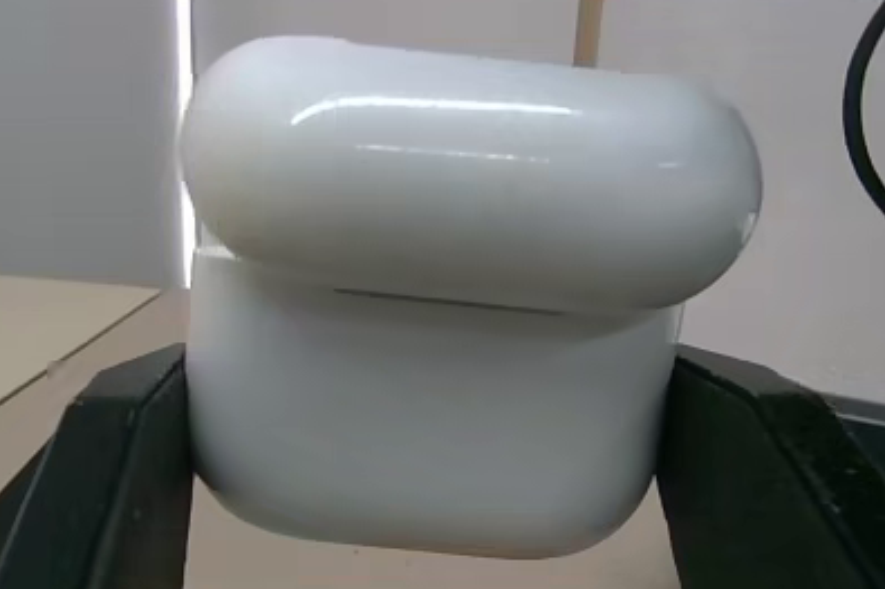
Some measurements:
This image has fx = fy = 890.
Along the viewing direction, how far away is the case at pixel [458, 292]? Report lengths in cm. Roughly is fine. About 8cm.
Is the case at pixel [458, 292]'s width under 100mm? Yes.
